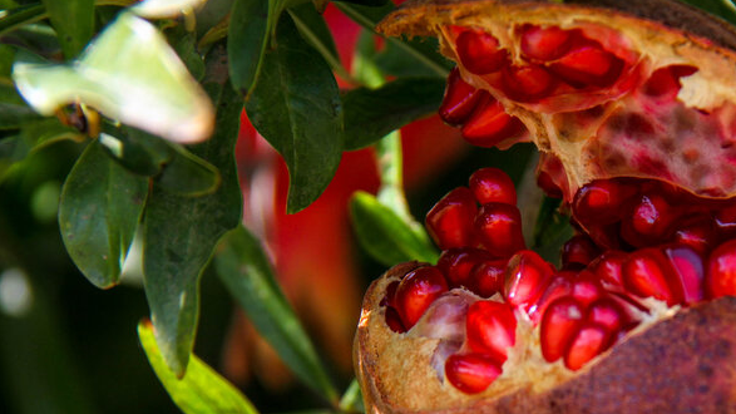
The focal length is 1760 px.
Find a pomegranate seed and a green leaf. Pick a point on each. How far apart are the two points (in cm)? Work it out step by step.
Pomegranate seed: at (588, 67), depth ~ 27.3 cm
Green leaf: at (192, 227), depth ~ 25.8 cm
Gap in the image plane ~ 6.4 cm
Depth gap = 27.3 - 25.8 = 1.5 cm
Straight-line distance = sqrt(gap in the image plane**2 + depth gap**2) = sqrt(6.4**2 + 1.5**2) = 6.6 cm
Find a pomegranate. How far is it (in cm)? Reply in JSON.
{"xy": [641, 329], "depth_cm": 24.7}
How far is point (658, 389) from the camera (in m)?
0.241
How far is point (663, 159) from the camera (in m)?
0.295
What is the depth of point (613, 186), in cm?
29.6
